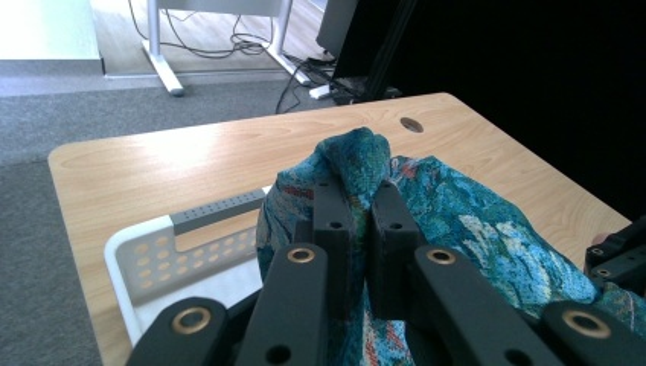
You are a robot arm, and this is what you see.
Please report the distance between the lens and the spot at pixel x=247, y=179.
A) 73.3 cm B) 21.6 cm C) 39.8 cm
C)
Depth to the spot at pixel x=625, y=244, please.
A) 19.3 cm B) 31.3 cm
A)
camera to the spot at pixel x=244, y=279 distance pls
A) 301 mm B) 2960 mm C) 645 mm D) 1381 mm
A)
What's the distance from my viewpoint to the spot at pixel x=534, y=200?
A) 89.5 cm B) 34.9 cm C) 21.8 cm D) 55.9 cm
D)
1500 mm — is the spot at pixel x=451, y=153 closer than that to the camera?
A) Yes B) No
A)
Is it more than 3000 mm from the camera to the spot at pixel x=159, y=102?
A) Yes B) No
B)
